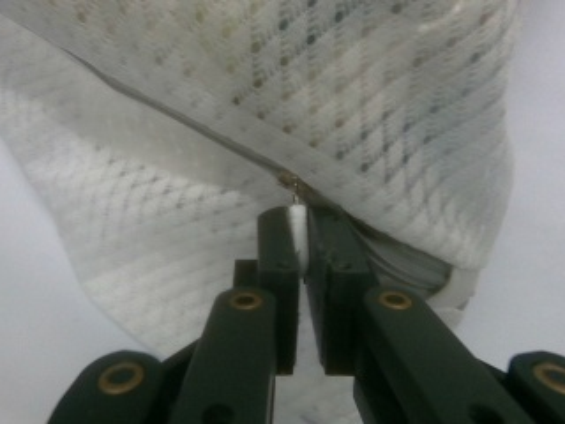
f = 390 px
As for the point at x=560, y=214 and the point at x=318, y=106, the farther away is the point at x=560, y=214.
From the lens, the point at x=456, y=205 is about 0.111 meters away.
Measured from the camera, the point at x=0, y=302 is 0.145 meters away.
The camera is separated from the point at x=99, y=299 by 0.141 meters.
Judging by eye, the point at x=316, y=375 is 0.126 meters from the camera.
In the real scene, the point at x=318, y=106 and the point at x=316, y=375 are separated by 0.085 meters, point to point.
